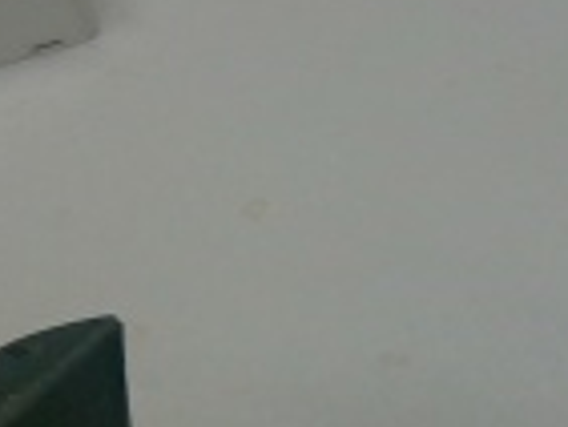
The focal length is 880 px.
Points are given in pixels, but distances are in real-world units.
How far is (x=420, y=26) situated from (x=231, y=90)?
6.1 centimetres

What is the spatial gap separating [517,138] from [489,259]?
0.143ft

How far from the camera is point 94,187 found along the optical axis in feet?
0.78

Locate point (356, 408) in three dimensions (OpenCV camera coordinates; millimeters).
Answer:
(14, 38, 168)

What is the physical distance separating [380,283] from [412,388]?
3.0 cm

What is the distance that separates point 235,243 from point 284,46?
87mm

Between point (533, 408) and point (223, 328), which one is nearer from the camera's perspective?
point (533, 408)

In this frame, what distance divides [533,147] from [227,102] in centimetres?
8.9

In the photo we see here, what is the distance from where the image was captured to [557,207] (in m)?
0.20

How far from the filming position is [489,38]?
0.26 m

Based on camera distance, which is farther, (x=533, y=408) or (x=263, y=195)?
(x=263, y=195)

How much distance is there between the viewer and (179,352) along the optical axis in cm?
18.8

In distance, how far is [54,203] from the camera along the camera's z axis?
23.6 cm

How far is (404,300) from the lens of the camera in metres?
0.19

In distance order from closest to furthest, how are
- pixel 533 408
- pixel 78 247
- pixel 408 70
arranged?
pixel 533 408
pixel 78 247
pixel 408 70

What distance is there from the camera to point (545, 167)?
20.9 centimetres

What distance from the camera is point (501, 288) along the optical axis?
182 millimetres

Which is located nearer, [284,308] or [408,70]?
[284,308]

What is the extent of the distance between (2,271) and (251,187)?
0.06 meters

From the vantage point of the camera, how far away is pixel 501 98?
23.3 cm

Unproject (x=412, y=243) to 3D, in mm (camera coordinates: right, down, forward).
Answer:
(30, 7, 199)

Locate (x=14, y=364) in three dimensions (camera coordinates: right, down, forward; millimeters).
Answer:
(-24, 14, 84)

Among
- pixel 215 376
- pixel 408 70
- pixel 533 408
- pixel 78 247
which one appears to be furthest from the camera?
pixel 408 70
